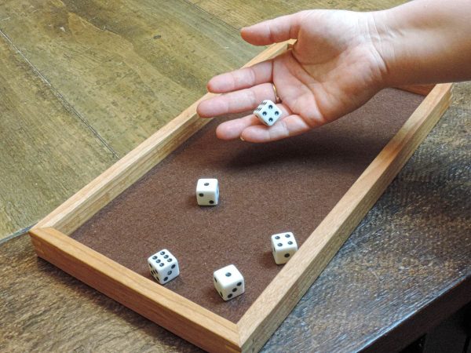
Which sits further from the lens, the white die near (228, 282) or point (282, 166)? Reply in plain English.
The more distant is point (282, 166).
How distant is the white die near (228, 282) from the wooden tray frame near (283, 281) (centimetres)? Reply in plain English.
Roughly 3.3 centimeters in a straight line.
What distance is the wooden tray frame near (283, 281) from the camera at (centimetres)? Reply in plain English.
Maybe 55.6 centimeters.
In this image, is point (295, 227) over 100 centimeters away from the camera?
no
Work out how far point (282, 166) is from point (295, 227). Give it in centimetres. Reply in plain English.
Estimated: 6.4 centimeters.
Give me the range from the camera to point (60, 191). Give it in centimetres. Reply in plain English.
About 67.7 centimeters from the camera.
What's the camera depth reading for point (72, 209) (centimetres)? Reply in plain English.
Looks like 61.2 centimeters.
